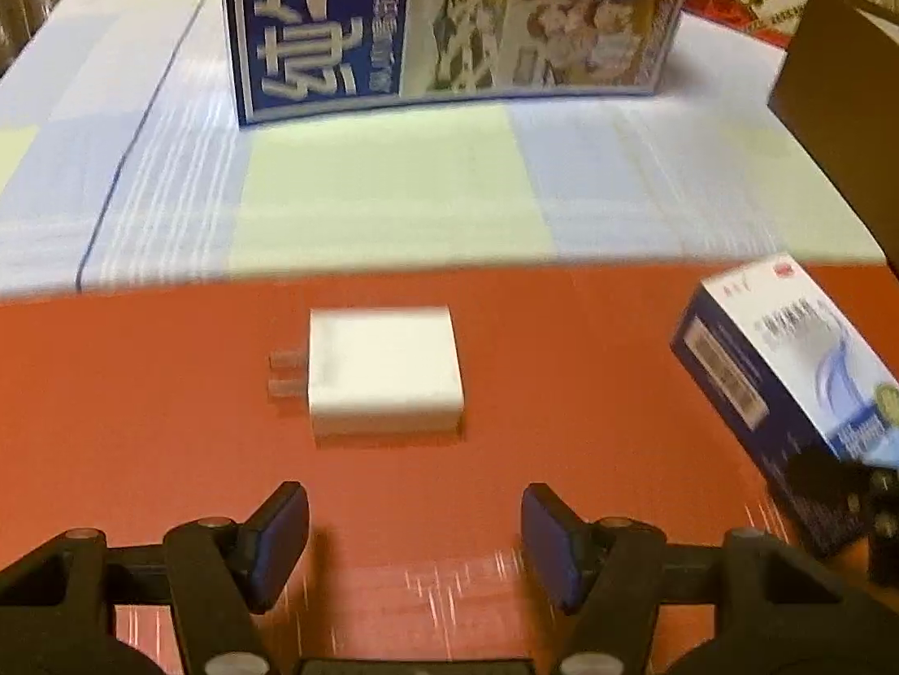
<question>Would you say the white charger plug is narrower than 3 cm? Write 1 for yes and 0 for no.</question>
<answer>0</answer>
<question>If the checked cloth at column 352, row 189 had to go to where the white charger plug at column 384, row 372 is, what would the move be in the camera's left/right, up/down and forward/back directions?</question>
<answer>2.1 cm right / 8.5 cm down / 8.9 cm back</answer>
